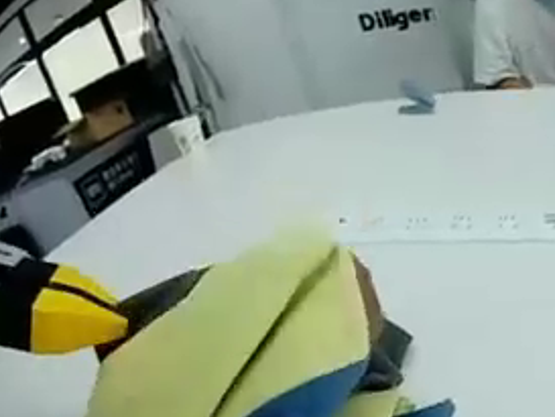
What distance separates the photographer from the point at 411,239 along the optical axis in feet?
1.018

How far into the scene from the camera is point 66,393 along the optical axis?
0.240 m

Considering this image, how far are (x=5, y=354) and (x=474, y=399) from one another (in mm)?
357

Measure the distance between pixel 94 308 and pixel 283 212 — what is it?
24.7cm

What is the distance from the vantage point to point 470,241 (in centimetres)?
29.1

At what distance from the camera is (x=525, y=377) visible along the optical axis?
176mm

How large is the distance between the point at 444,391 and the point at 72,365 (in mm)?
247

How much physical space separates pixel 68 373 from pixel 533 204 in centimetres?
38.7

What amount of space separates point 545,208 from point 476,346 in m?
0.173

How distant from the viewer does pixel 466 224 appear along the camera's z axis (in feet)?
1.021

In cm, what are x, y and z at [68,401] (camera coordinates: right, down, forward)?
(-13.6, 12.2, 23.4)

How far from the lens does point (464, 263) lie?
10.63 inches

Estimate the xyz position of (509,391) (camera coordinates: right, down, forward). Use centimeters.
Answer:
(11.5, 8.1, 17.2)

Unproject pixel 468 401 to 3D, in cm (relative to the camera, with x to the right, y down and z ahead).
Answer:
(9.3, 8.5, 17.4)

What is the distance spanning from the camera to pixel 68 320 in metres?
0.162

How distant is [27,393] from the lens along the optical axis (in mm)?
248

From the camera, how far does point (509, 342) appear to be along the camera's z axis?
0.199 metres

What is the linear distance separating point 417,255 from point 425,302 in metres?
0.052
